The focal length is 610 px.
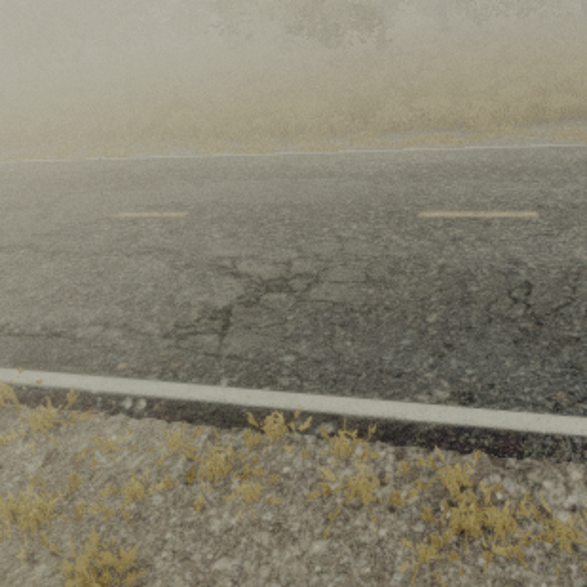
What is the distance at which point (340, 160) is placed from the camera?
10.9 m

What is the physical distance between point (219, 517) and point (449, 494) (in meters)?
1.54

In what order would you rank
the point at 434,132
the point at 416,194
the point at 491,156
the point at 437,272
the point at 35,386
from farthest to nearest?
the point at 434,132, the point at 491,156, the point at 416,194, the point at 437,272, the point at 35,386

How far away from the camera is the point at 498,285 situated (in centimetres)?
602

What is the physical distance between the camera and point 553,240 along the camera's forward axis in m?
6.64

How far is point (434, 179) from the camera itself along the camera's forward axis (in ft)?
29.8

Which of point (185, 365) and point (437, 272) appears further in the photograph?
point (437, 272)

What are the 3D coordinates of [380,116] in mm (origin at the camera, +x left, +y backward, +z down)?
(-1991, -13168, -4008)

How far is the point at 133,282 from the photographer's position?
7429 millimetres

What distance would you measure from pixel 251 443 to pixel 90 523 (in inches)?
45.7

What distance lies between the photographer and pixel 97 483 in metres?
5.00

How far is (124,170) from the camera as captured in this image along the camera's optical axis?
1227cm

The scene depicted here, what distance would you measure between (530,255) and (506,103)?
26.6 feet

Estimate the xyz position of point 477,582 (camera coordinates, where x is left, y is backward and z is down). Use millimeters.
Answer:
(-1071, -3740, 1595)

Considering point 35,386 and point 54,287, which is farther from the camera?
point 54,287

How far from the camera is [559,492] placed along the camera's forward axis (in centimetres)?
409

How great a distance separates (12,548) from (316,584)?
2.08 metres

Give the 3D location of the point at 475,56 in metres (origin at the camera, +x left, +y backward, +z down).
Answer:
(-6.58, -20.19, -8.52)

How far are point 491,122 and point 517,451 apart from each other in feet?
31.4

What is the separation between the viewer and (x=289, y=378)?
17.7 ft

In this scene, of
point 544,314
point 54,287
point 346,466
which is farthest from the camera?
point 54,287

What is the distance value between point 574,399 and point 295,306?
9.21 feet

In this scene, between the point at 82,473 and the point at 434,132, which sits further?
the point at 434,132
